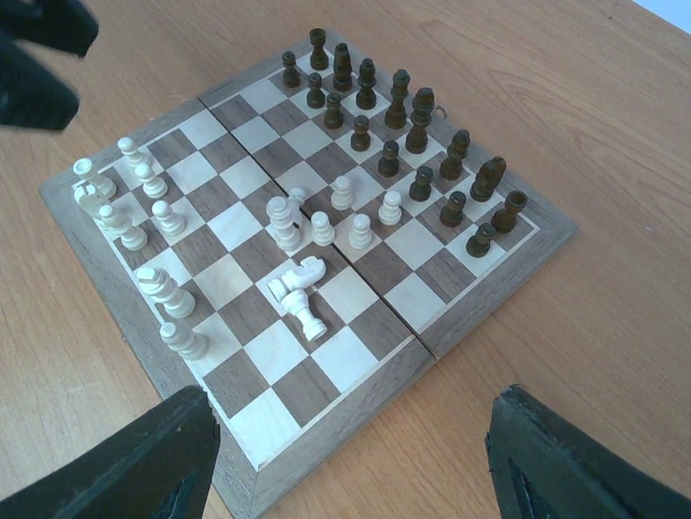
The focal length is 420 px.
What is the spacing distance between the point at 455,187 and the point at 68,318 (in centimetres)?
29.4

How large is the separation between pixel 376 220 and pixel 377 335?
0.084 metres

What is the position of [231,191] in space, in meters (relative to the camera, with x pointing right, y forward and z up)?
(-0.085, 0.314, 0.049)

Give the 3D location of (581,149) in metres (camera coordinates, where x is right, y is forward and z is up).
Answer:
(0.202, 0.360, 0.093)

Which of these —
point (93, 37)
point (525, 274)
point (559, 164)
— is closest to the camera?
point (93, 37)

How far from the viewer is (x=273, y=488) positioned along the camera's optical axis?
22.9 cm

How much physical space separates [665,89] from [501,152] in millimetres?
181

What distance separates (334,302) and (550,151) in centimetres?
23.3

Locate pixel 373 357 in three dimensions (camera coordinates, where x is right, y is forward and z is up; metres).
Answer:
(0.017, 0.260, -0.060)

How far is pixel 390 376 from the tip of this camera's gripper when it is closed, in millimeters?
165

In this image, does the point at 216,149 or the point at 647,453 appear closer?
the point at 647,453

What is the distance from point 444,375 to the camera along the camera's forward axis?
0.279 metres

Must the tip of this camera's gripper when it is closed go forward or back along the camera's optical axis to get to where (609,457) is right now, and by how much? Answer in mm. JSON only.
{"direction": "back", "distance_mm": 35}

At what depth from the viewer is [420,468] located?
0.837ft

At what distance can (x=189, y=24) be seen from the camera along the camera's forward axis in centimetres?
43.7

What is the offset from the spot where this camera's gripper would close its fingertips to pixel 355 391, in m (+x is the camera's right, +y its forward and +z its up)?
(0.005, 0.156, -0.045)

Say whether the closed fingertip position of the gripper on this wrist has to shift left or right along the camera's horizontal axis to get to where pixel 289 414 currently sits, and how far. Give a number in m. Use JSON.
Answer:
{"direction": "left", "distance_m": 0.034}

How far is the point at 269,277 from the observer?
0.931ft

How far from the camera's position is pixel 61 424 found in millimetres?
267

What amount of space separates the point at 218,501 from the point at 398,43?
0.417 meters

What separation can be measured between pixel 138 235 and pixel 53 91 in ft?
0.609

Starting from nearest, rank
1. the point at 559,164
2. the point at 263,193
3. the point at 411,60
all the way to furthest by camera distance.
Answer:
the point at 263,193 → the point at 559,164 → the point at 411,60

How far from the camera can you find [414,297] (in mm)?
276

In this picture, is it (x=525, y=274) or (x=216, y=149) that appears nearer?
(x=525, y=274)

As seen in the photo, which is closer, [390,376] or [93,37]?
[93,37]

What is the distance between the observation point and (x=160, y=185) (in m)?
0.307

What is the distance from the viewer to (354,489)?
25.0 cm
